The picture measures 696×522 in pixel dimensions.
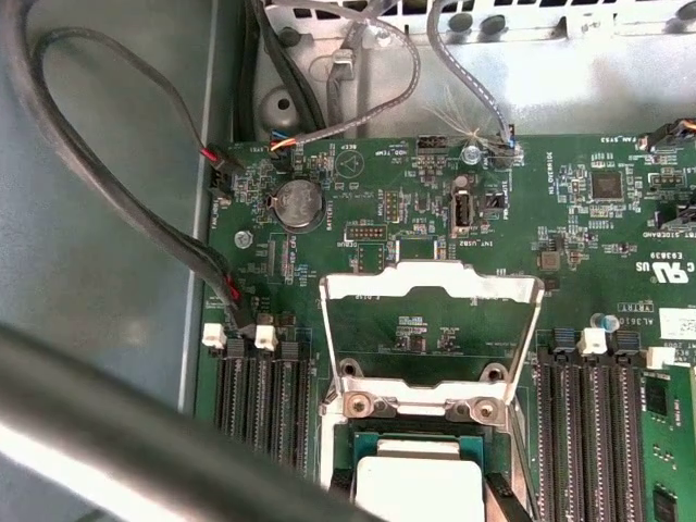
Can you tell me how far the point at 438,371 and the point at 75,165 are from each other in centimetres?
13.4

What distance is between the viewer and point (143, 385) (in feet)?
0.472

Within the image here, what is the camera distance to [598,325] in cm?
15.8

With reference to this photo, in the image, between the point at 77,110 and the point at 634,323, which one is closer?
the point at 77,110

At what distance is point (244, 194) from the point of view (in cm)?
18.6

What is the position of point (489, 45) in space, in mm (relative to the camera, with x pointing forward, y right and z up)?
(197, 65, 102)

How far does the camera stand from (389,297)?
17.2 cm

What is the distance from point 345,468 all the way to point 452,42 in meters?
0.192

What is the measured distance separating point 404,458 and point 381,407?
0.020 m

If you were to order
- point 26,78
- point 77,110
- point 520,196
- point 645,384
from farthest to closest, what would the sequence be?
point 520,196
point 645,384
point 77,110
point 26,78

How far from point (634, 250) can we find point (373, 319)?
0.103m

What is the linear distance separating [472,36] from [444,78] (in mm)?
26

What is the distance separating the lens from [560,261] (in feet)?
0.544

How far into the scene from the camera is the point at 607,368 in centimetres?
15.2

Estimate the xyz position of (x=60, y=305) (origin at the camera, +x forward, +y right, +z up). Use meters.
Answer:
(0.108, -0.073, -0.010)

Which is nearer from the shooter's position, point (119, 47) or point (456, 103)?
point (119, 47)

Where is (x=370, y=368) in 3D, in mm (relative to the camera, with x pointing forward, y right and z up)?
(169, 8, -40)

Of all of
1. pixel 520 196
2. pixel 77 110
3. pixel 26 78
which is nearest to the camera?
pixel 26 78

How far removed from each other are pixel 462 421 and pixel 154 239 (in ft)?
0.397

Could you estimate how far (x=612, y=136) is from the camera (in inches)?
6.70

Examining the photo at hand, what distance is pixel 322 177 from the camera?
183 millimetres

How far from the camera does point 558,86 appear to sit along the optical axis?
191mm

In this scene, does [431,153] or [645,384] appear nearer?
[645,384]
